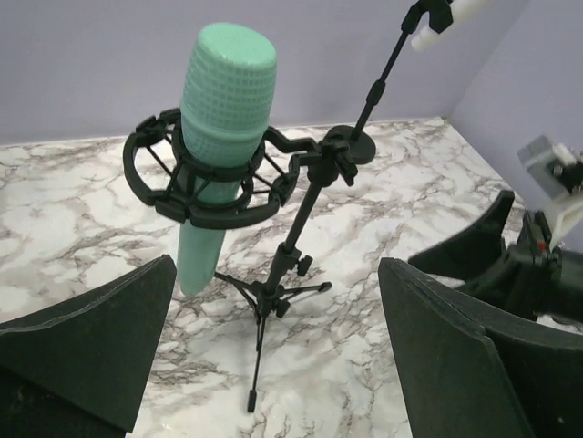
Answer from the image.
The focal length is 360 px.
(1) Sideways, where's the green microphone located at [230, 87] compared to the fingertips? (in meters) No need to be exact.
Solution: Left 0.02 m
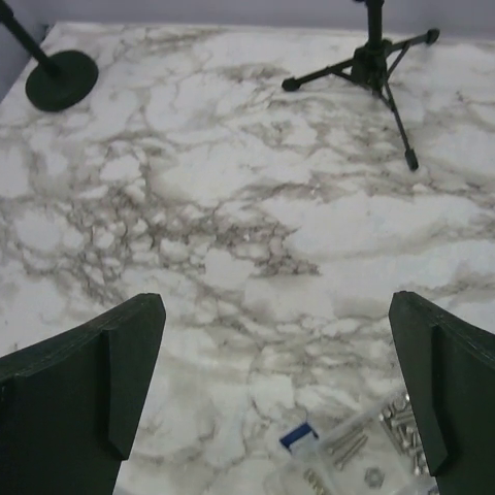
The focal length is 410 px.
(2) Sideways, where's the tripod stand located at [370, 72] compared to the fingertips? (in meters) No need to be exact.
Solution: Right 0.09 m
